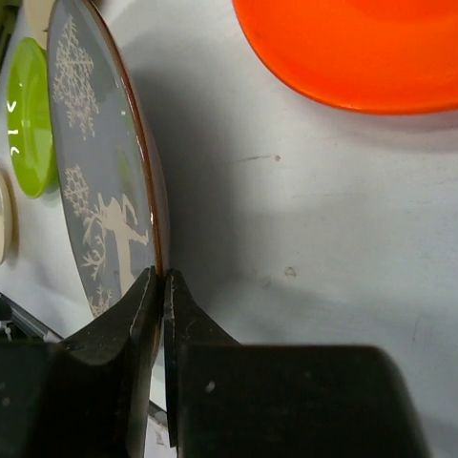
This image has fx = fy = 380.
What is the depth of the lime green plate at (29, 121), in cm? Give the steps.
Physical size ≈ 14.9 cm
Opposite edges: (21, 41), (36, 196)
Apparent size = √((36 - 21)² + (196 - 41)²) = 156 px
Distance from the camera = focal length · physical size / apparent size = 380 · 14.9 / 156 = 36.3 cm
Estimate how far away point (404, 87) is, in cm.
9.9
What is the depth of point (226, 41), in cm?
16.7
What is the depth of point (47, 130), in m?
0.356
